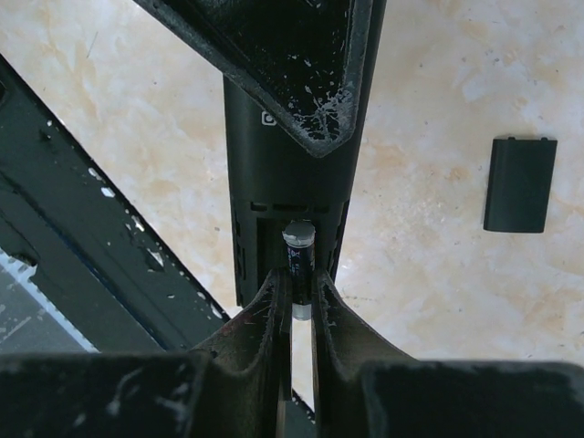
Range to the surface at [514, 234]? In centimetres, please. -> 26.8 cm
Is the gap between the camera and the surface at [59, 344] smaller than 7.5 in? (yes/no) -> No
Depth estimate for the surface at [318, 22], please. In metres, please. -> 0.081 m
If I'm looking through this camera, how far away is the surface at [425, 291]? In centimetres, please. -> 29.3 cm
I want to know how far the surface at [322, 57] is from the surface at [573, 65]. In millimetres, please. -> 227 mm
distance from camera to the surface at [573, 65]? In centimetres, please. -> 23.0 cm
